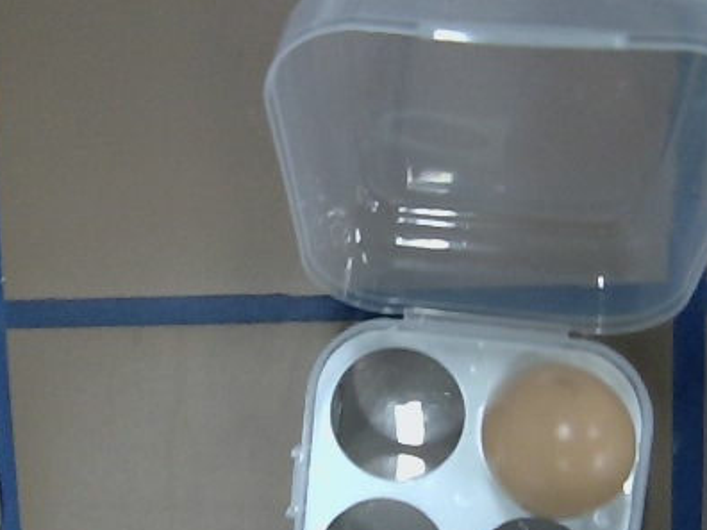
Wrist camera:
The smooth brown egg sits 8 in from the camera.
